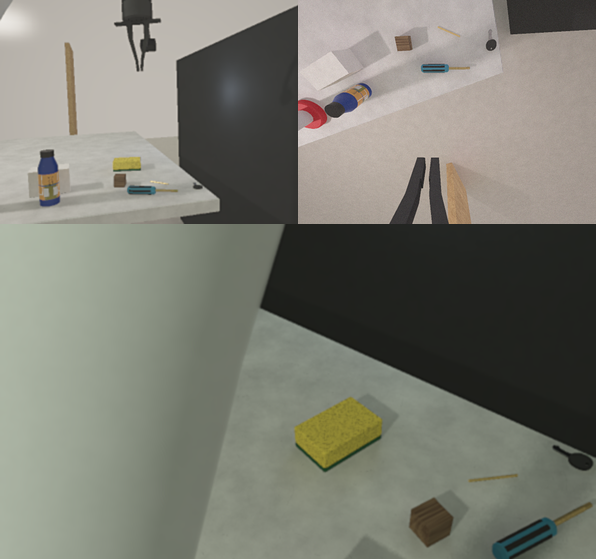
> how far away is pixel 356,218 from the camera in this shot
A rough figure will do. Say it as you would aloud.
two hundred two centimetres
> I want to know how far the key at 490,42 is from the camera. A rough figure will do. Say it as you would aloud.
thirty-one centimetres
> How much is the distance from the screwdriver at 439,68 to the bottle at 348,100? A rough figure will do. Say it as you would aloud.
twenty-one centimetres
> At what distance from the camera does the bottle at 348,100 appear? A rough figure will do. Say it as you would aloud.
twenty-eight centimetres
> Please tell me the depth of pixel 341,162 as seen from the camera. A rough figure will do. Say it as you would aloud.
one hundred forty-one centimetres
